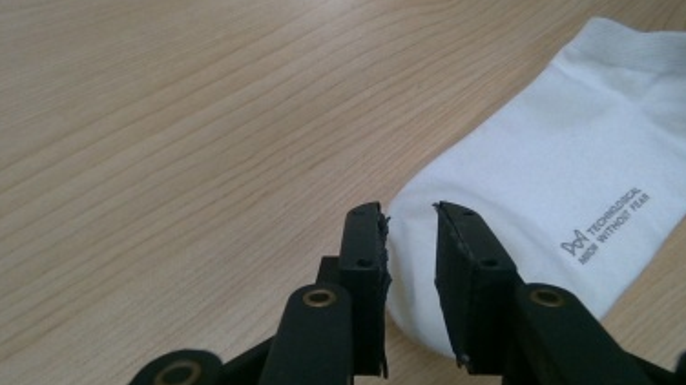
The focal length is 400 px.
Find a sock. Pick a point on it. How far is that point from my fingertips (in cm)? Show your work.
Where the fingertips would meet: at (402, 239), depth ~ 11.4 cm
Sock: at (582, 172), depth ~ 16.5 cm
Forward = object depth - fingertip depth = 16.5 - 11.4 = 5.1 cm
Right of the fingertips ~ 8.0 cm
Down from the fingertips ~ -2.5 cm
Total distance = sqrt(forward**2 + right**2 + down**2) = sqrt(5.1**2 + 8.0**2 + (-2.5)**2) = 9.8 cm
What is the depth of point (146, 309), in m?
0.140
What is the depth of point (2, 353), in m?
0.133
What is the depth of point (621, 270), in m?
0.149
